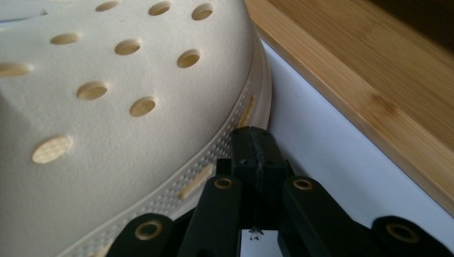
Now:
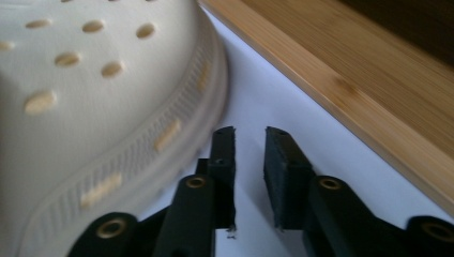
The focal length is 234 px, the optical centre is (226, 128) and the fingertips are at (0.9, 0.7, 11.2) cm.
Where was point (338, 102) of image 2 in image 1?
[375, 121]
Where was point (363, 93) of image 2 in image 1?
[402, 113]
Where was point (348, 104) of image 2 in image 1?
[385, 125]
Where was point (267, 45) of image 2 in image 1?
[296, 53]
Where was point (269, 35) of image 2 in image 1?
[298, 42]
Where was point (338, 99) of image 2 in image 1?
[375, 118]
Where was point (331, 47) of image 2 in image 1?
[367, 58]
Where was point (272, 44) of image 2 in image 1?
[302, 52]
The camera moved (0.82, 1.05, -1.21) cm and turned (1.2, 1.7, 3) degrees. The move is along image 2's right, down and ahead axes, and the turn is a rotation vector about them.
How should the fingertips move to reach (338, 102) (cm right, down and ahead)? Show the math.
In image 1: (375, 121)
Lens distortion: small
Corrected for the turn = (375, 121) rotated by (-1.2, -1.7, -3) degrees = (365, 119)
Parallax in x = 365 - 338 = 27 px
Pixels from centre = 365 - 226 = 139 px
Depth = (focal length × move right - pixels from centre × move ahead) / parallax = (234 × 0.82 - 139 × (-1.21)) / 27 = (191.88 - (-168.19)) / 27 = 360.07 / 27 = 13.3 cm
Right of the camera = (x - centre x) × depth / focal length = (338 - 226) × 13.3 / 234 = 6.4 cm
Down from the camera = (y - centre y) × depth / focal length = (102 - 128) × 13.3 / 234 = -1.5 cm
From the fingertips = (right, down, depth) - fingertips = (6.4, -1.5, 13.3) - (0.9, 0.7, 11.2) = (5.5, -2.2, 2.1) cm
Would closing now pinch that exact spot? no
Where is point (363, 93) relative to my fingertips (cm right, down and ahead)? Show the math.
In image 1: (402, 113)
Lens distortion: small
Corrected for the turn = (402, 113) rotated by (-1.2, -1.7, -3) degrees = (390, 109)
Parallax in x = 390 - 363 = 27 px
Pixels from centre = 390 - 226 = 164 px
Depth = (focal length × move right - pixels from centre × move ahead) / parallax = (234 × 0.82 - 164 × (-1.21)) / 27 = (191.88 - (-198.44)) / 27 = 390.32 / 27 = 14.5 cm
Right of the camera = (x - centre x) × depth / focal length = (363 - 226) × 14.5 / 234 = 8.5 cm
Down from the camera = (y - centre y) × depth / focal length = (93 - 128) × 14.5 / 234 = -2.2 cm
From the fingertips = (right, down, depth) - fingertips = (8.5, -2.2, 14.5) - (0.9, 0.7, 11.2) = (7.6, -2.9, 3.3) cm
Would closing now pinch that exact spot? no
